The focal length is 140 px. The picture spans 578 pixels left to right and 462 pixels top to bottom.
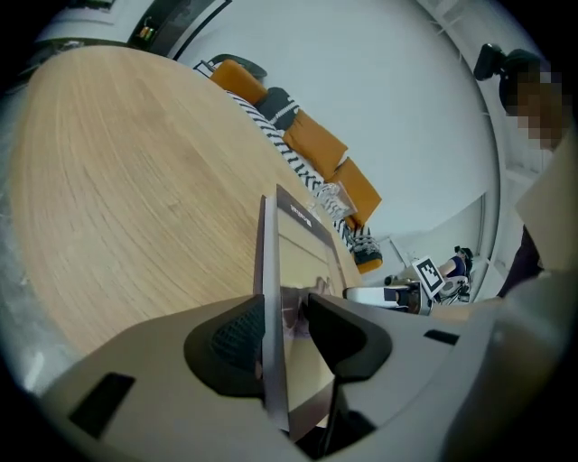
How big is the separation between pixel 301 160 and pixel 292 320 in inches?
42.95

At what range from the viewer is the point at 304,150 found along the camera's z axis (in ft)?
3.090

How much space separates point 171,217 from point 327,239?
0.611 feet

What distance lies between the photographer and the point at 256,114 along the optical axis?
0.747 metres

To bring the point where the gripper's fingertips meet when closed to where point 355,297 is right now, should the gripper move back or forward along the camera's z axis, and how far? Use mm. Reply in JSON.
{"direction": "forward", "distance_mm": 51}

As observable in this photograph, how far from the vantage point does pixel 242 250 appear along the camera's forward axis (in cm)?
11.9

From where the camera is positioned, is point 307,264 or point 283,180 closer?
point 307,264

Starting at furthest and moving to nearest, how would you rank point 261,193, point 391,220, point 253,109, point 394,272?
point 391,220
point 394,272
point 253,109
point 261,193

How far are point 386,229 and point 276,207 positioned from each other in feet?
5.936

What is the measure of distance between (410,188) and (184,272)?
183.4 cm

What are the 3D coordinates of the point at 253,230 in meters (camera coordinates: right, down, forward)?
(-0.037, 0.002, 0.140)

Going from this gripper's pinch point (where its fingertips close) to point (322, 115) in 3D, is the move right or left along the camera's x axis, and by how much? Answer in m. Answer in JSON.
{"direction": "right", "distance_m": 0.313}

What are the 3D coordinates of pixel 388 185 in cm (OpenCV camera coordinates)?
(106.1, -46.1, 122.3)

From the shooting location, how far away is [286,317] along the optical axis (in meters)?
0.094

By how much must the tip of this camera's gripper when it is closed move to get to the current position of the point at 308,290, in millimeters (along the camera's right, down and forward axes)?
(10, 3, 9)

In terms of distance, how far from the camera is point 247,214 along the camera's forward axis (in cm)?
14.7

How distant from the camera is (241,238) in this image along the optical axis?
0.125 m

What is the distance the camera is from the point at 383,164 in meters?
1.136

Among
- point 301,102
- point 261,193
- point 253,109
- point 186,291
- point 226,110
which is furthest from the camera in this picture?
point 301,102

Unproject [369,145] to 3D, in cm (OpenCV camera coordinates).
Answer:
(78.1, -80.2, 108.2)

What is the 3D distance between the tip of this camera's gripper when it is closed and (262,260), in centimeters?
4.1

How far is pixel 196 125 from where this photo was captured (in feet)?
0.459

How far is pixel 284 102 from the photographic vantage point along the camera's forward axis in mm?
984

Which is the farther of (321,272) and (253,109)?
(253,109)

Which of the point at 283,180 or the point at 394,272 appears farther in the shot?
the point at 394,272

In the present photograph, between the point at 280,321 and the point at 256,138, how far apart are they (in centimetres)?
36.5

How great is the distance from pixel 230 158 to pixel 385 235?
6.177ft
